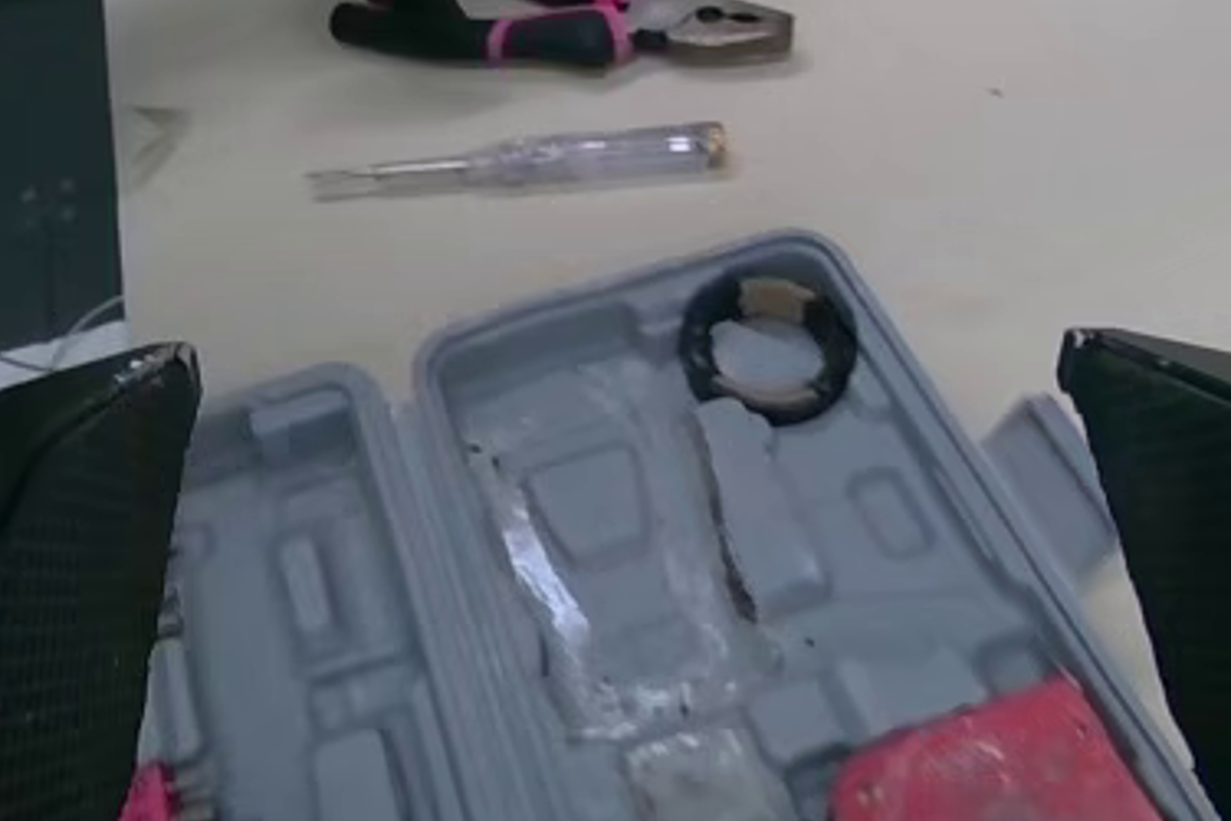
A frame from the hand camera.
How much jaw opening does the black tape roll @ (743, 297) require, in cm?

Best guess: 4.5 centimeters.

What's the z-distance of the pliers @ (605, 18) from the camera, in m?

Approximately 0.425 meters.

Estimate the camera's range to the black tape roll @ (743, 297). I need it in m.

I'd estimate 0.351 meters.

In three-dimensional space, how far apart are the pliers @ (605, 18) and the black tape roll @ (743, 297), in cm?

Close to 12.0 centimeters.

